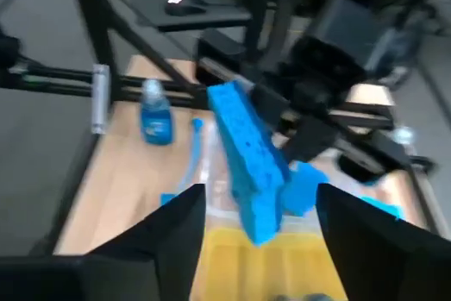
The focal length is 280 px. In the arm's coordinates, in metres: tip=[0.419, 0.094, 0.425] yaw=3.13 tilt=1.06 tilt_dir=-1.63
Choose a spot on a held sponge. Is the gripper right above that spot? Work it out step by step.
Held sponge: at (249, 170)
Spot straight below the gripper: (265, 196)
Gap right in the image ≈ -0.006 m
Gap up in the image ≈ 0.011 m
Image right, in the arm's axes = (cos(yaw), sin(yaw)) = (cos(3.13), sin(3.13)) = (-1.000, 0.012)
Image up, in the arm's axes = (-sin(yaw), cos(yaw)) = (-0.012, -1.000)
Move = gap right × image right + gap up × image up = -0.006 × (-1.000, 0.012) + 0.011 × (-0.012, -1.000) = (0.006, -0.011) m
New position = tip + move = (0.419, 0.094) + (0.006, -0.011) = (0.425, 0.083) m
Distance to move = √(0.006² + (-0.011)²) = 0.013 m
Lined up (within 0.02 m)? 0.013 < 0.02, so yes
